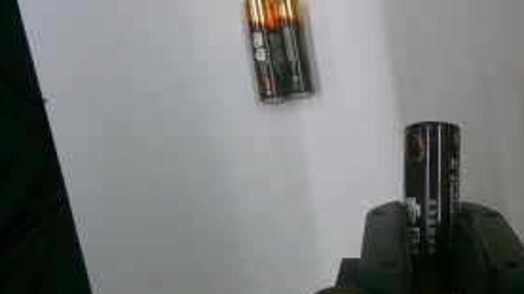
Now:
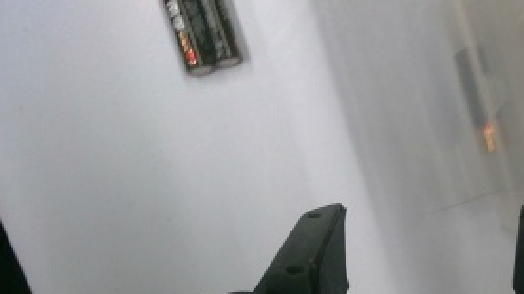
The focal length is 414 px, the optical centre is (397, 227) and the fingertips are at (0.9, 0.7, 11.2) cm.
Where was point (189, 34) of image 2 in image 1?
[269, 65]
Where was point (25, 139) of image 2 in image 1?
[106, 145]
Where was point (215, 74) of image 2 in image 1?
[286, 104]
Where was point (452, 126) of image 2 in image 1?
[510, 178]
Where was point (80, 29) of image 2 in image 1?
[169, 49]
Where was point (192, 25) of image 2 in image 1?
[272, 57]
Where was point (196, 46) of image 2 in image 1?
[273, 77]
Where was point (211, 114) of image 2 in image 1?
[277, 141]
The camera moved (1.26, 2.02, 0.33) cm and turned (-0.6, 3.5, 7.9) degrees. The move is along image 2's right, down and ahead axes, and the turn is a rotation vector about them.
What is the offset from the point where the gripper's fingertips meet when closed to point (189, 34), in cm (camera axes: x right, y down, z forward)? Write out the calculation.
In image 1: (269, 65)
Lens distortion: small
Corrected for the turn = (269, 65) rotated by (0.6, -3.5, -7.9) degrees = (218, 78)
Shift in y = 78 - 34 = 44 px
Pixels from centre = 78 - 227 = -149 px
Depth = (focal length × move down - pixels from centre × move ahead) / shift = (414 × 2.02 - (-149) × 0.33) / 44 = (836.28 - (-49.17)) / 44 = 885.45 / 44 = 20.1 cm
Right of the camera ≈ -10.2 cm
Down from the camera ≈ -9.5 cm
From the fingertips = (right, down, depth) - fingertips = (-10.2, -9.5, 20.1) - (0.9, 0.7, 11.2) = (-11.1, -10.2, 8.9) cm
Between the fingers? no
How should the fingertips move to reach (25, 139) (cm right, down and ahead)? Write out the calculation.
In image 1: (106, 145)
Lens distortion: small
Corrected for the turn = (106, 145) rotated by (0.6, -3.5, -7.9) degrees = (57, 181)
Shift in y = 181 - 139 = 42 px
Pixels from centre = 181 - 227 = -46 px
Depth = (focal length × move down - pixels from centre × move ahead) / shift = (414 × 2.02 - (-46) × 0.33) / 42 = (836.28 - (-15.18)) / 42 = 851.46 / 42 = 20.3 cm
Right of the camera ≈ -18.4 cm
Down from the camera ≈ -4.4 cm
From the fingertips = (right, down, depth) - fingertips = (-18.4, -4.4, 20.3) - (0.9, 0.7, 11.2) = (-19.3, -5.1, 9.1) cm
Between the fingers? no
